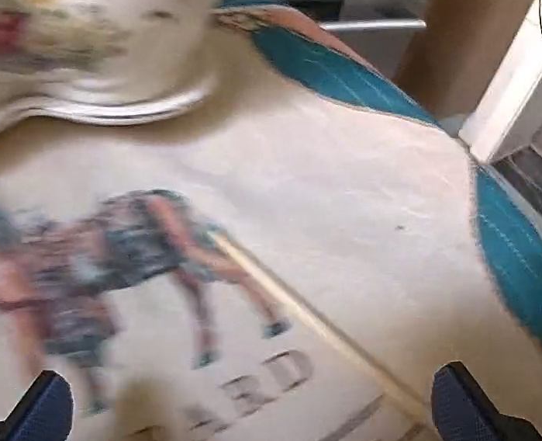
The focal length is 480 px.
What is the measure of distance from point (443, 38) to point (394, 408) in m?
0.858

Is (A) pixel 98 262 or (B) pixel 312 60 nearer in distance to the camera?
(A) pixel 98 262

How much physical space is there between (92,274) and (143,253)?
0.81 inches

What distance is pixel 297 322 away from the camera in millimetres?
164

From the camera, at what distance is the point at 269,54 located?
27.6cm

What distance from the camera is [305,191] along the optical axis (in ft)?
0.679

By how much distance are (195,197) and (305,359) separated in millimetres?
79

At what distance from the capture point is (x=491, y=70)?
42.13 inches

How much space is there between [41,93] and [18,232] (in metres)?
0.059

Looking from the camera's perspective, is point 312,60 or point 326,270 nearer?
point 326,270

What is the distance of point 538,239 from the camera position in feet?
0.733

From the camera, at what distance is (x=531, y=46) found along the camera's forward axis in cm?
97.6

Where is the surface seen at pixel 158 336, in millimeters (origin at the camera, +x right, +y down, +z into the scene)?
(-37, 38, 149)

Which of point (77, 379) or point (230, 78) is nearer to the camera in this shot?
point (77, 379)

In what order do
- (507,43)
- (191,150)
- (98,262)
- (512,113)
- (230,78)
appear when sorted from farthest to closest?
(512,113) → (507,43) → (230,78) → (191,150) → (98,262)

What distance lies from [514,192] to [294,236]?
3.867 feet

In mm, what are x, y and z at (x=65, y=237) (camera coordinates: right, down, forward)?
(-76, 6, 165)

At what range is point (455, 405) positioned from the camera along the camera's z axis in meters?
0.098

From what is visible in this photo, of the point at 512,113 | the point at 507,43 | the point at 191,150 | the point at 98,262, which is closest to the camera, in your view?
the point at 98,262

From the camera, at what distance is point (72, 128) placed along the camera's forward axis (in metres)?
0.200

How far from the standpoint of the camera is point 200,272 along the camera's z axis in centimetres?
16.9

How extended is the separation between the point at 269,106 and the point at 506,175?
117.2 centimetres

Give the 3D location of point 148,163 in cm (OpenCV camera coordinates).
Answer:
(-5.2, -2.5, 19.8)
